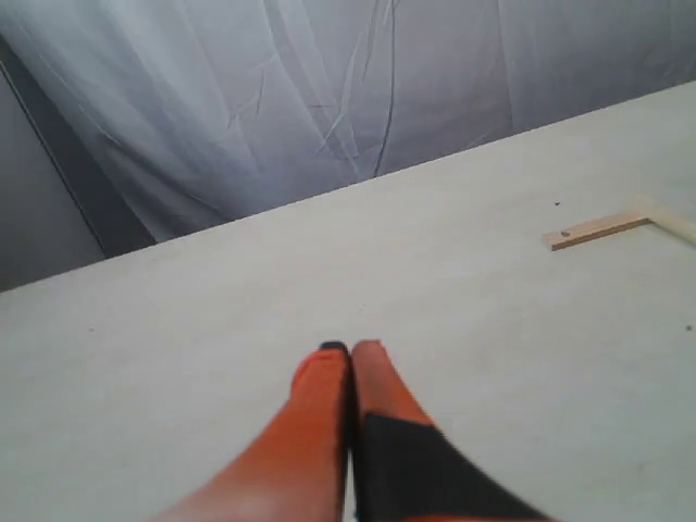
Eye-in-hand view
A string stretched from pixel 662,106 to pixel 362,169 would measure 417 mm.
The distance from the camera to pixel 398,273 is 508 mm.
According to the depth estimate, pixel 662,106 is 697 mm from the camera.
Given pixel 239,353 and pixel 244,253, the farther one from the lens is pixel 244,253.
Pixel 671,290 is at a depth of 401 mm.
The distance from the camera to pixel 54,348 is 543 mm.
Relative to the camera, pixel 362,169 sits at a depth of 853 mm.
